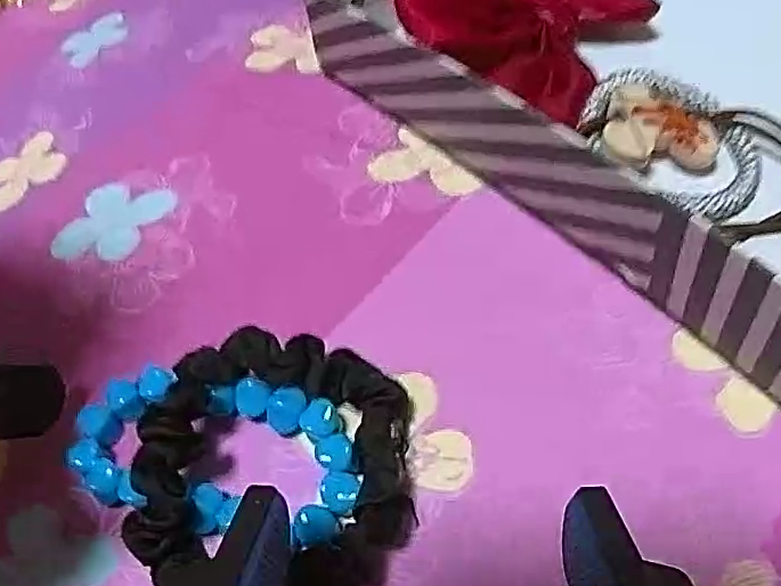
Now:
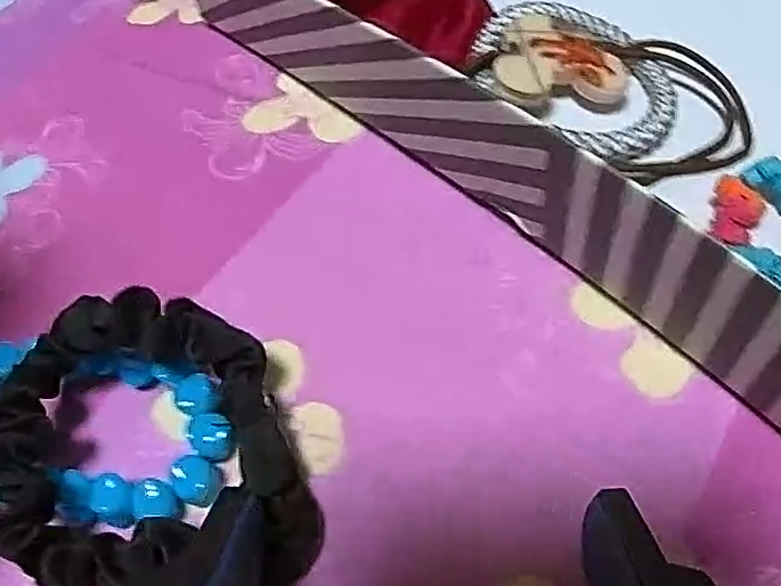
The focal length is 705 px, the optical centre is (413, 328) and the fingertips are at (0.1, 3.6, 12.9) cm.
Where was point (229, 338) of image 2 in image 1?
[373, 369]
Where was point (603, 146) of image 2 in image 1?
[699, 208]
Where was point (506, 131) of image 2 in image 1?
[618, 193]
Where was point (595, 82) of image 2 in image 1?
[690, 148]
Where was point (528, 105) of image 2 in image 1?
[634, 169]
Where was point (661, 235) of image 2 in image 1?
[758, 291]
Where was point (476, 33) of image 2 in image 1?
[583, 100]
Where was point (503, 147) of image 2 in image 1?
[613, 207]
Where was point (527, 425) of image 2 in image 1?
[631, 453]
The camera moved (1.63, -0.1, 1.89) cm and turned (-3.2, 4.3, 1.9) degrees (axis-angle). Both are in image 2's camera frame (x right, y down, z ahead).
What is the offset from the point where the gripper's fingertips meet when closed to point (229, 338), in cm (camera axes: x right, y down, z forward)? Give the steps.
In image 1: (373, 369)
Lens distortion: small
With the camera's turn undone = (373, 369) rotated by (3.2, -4.3, -1.9) degrees = (320, 332)
Parallax in x = 320 - 229 = 91 px
Pixels from centre = 320 - 413 = -93 px
Depth = (focal length * move right - pixels from centre * move ahead) / parallax = (705 * 1.63 - (-93) * 1.89) / 91 = (1149.15 - (-175.77)) / 91 = 1324.92 / 91 = 14.6 cm
Right of the camera = (x - centre x) * depth / focal length = (229 - 413) * 14.6 / 705 = -3.8 cm
Down from the camera = (y - centre y) * depth / focal length = (338 - 328) * 14.6 / 705 = 0.2 cm
From the fingertips = (right, down, depth) - fingertips = (-3.8, 0.2, 14.6) - (0.1, 3.6, 12.9) = (-3.9, -3.4, 1.7) cm
Between the fingers? no
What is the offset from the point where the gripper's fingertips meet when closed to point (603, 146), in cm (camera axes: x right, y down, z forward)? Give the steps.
In image 1: (699, 208)
Lens distortion: too large to triangulate
Depth ~ 16.5 cm
Right of the camera ~ 4.7 cm
Down from the camera ~ -4.5 cm
From the fingertips = (right, down, depth) - fingertips = (4.7, -4.5, 16.5) - (0.1, 3.6, 12.9) = (4.6, -8.1, 3.6) cm
Between the fingers? no
